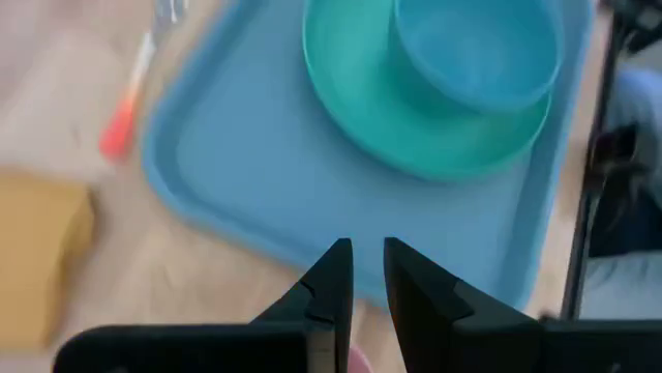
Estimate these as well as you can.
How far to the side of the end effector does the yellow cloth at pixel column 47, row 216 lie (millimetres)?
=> For the yellow cloth at pixel column 47, row 216: 220 mm left.
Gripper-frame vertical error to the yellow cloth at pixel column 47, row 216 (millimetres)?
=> In the end effector's frame, the vertical correction needed to align with the yellow cloth at pixel column 47, row 216 is 45 mm down.
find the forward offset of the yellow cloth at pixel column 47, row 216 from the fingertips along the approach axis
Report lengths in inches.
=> Still 4.9 in.
